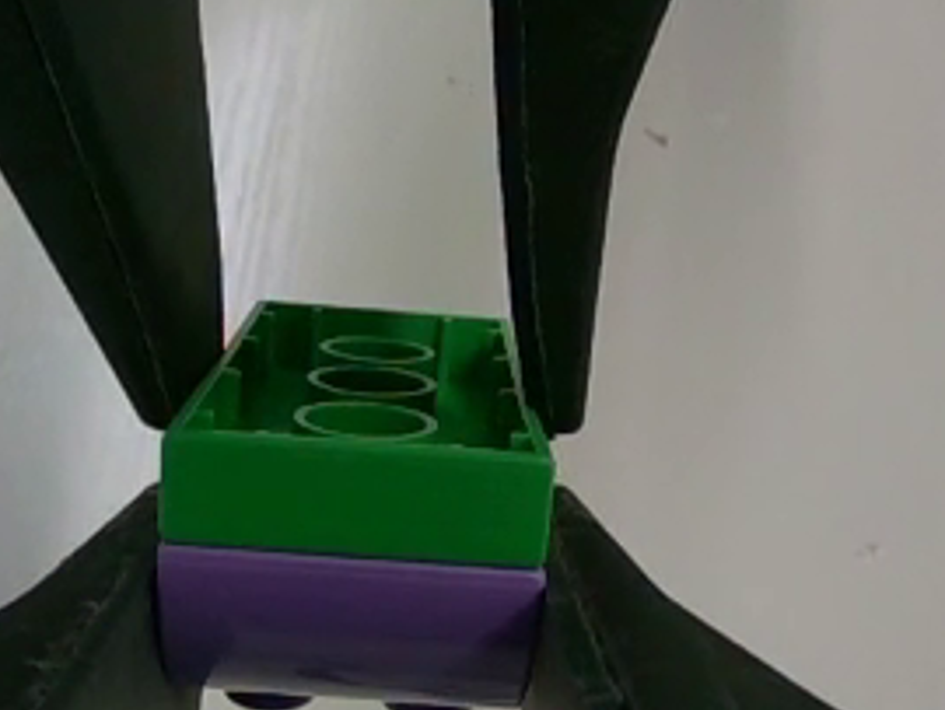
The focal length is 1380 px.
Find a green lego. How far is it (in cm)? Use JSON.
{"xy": [344, 470], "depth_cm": 11.1}
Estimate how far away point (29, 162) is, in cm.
10.6
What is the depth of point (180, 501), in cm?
11.1
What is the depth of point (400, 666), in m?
0.117
